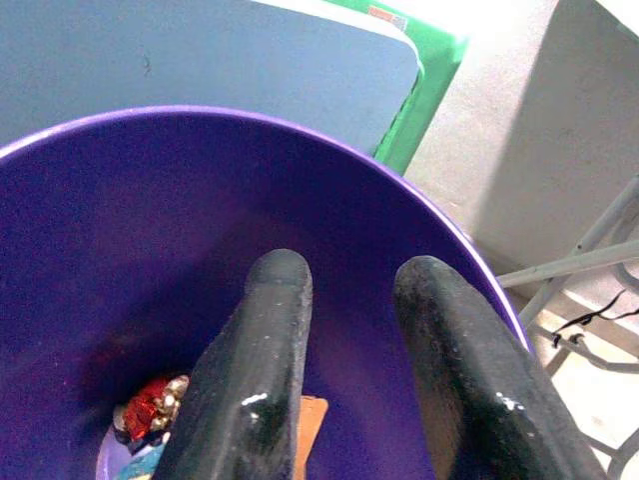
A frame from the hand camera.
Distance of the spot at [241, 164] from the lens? 26.6 cm
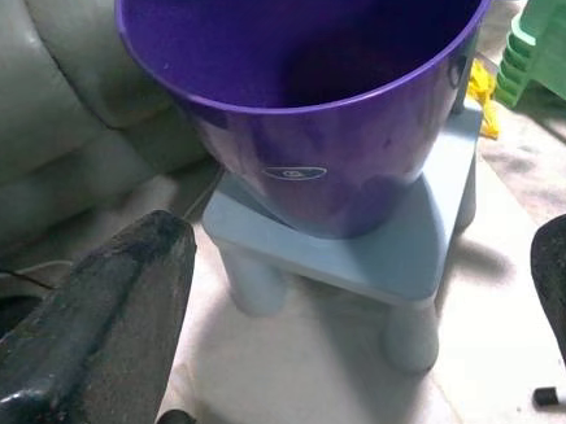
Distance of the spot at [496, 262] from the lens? 83.9 cm
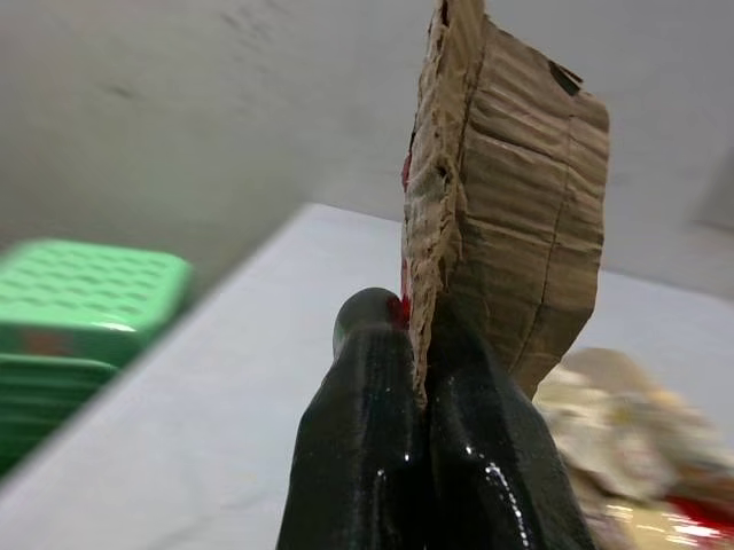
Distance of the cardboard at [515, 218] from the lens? 12.2 cm
